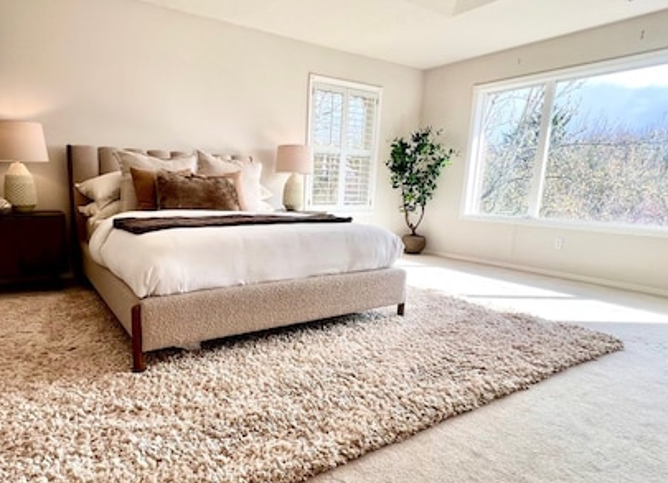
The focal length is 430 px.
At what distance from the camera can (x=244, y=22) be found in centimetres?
432

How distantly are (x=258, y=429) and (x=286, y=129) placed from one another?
3.95m

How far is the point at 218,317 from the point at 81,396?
0.71m

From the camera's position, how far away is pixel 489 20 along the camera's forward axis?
447 centimetres

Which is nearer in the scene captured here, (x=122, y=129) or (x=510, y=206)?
(x=122, y=129)

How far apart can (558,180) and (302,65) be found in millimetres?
2998

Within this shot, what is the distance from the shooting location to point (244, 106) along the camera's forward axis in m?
4.51

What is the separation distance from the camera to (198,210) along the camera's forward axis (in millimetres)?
3117

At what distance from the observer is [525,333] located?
277 cm

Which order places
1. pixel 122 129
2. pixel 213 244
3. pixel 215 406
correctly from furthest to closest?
pixel 122 129
pixel 213 244
pixel 215 406

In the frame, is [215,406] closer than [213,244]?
Yes

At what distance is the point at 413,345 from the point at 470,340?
1.23 ft

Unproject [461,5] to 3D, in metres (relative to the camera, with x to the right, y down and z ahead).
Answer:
(1.04, -2.01, 4.21)

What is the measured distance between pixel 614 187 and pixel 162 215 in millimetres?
4291

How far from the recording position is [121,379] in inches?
66.4

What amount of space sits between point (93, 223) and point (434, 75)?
4778 millimetres

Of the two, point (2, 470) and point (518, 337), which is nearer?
point (2, 470)

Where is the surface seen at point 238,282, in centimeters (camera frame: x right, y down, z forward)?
(-50, 22, 214)

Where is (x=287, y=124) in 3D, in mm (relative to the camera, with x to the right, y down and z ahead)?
(-558, -1264, 4887)

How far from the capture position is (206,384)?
1.71 m

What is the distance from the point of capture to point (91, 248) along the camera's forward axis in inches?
103

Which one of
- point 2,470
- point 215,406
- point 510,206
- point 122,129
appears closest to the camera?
point 2,470

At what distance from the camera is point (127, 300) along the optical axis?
1900 mm
